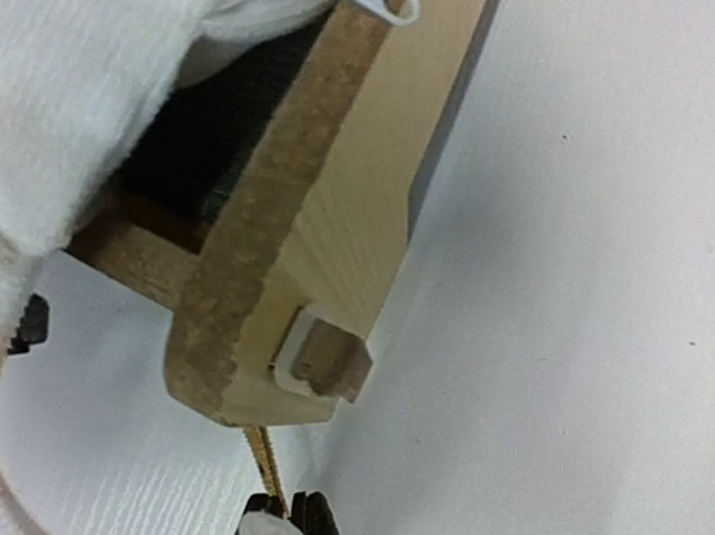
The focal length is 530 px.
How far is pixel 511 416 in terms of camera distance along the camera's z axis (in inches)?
6.18

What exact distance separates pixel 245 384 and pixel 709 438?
0.531 ft

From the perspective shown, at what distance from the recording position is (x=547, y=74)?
18.8 centimetres

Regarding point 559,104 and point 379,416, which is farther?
point 559,104

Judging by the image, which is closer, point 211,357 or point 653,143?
point 211,357

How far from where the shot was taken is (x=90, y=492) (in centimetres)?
16.1

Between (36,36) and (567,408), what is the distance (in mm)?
165

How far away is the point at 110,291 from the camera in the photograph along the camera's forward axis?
7.14 inches

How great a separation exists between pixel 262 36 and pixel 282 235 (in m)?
0.030

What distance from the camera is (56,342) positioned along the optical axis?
0.585 ft

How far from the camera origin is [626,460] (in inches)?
5.87

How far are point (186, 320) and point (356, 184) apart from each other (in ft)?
0.108

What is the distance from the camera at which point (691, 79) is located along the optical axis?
0.182 m

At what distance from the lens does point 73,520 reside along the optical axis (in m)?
0.158

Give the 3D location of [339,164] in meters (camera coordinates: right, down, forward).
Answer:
(-0.002, -0.013, 0.069)

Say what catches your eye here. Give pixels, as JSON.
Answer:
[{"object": "footboard", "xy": [398, 150]}]

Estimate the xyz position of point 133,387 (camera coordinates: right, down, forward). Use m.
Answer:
(-0.077, 0.043, 0.171)

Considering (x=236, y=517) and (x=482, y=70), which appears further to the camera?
(x=482, y=70)
